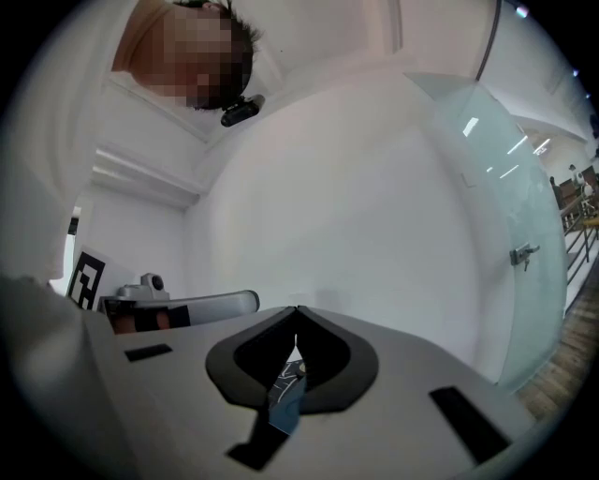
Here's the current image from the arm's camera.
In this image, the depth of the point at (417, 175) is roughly 554 millimeters.
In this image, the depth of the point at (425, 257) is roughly 513 millimeters.
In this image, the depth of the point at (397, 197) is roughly 592 millimeters.
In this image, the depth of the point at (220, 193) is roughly 1112 millimeters.
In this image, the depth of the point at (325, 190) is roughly 742 millimeters.
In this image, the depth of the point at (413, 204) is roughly 558 millimeters.
